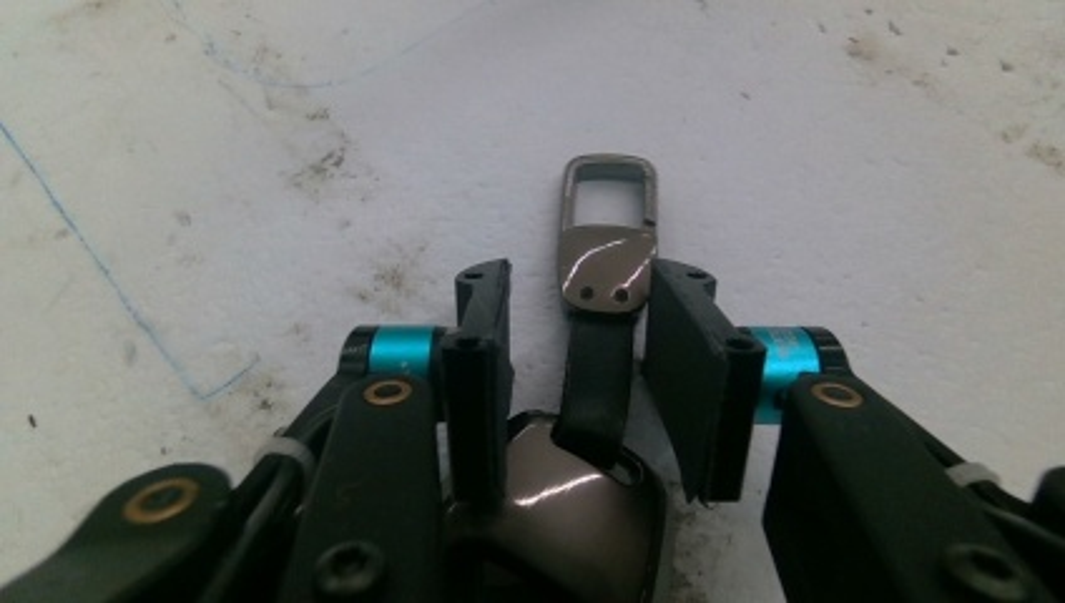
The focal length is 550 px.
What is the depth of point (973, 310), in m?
0.116
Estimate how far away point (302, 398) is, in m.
0.108
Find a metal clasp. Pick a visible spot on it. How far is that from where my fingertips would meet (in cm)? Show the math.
Where the fingertips would meet: at (579, 337), depth ≈ 11.4 cm
Metal clasp: at (604, 249), depth ≈ 10.5 cm
Ahead = object depth - fingertip depth = 10.5 - 11.4 = -0.9 cm
Right of the fingertips ≈ 0.4 cm
Down from the fingertips ≈ -1.7 cm
Straight-line distance = √(ahead² + right² + down²) = √((-0.9)² + 0.4² + (-1.7)²) = 2.0 cm
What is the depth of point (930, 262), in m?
0.122
